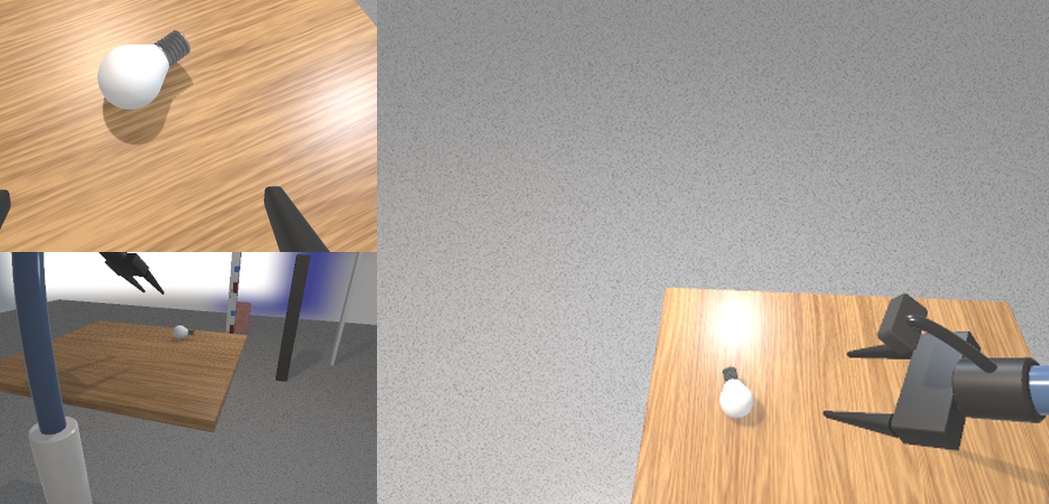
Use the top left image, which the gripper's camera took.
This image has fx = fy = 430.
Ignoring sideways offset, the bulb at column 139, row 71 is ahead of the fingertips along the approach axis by 7.8 inches.
